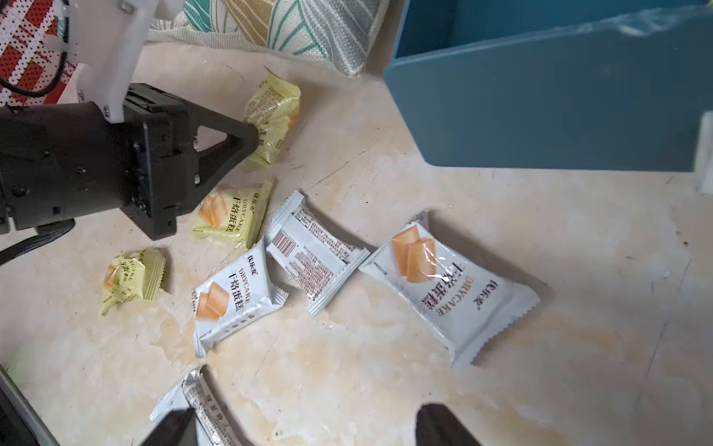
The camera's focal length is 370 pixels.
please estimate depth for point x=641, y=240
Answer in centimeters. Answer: around 21.3 centimeters
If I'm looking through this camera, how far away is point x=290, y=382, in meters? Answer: around 0.246 meters
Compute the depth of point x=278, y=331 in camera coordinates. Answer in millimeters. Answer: around 262 millimeters
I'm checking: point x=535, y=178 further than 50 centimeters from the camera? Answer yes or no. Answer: no
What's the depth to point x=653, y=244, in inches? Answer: around 8.3 inches
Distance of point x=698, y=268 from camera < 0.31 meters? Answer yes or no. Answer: yes
